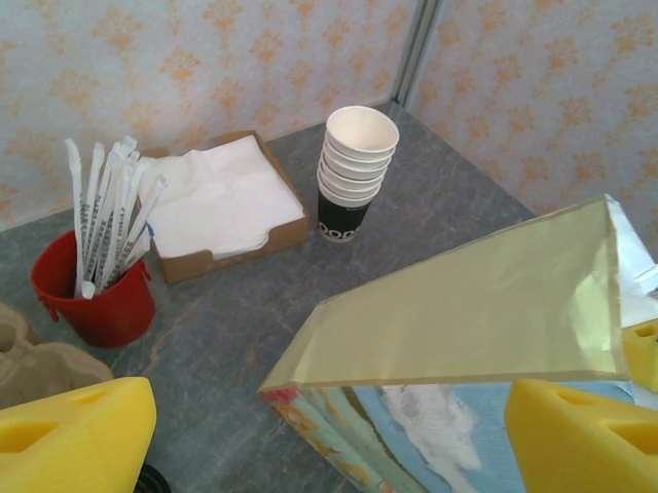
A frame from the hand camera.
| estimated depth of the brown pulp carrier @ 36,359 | 14.4 inches |
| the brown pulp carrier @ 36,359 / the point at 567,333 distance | 16.5 inches |
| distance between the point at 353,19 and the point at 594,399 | 30.1 inches |
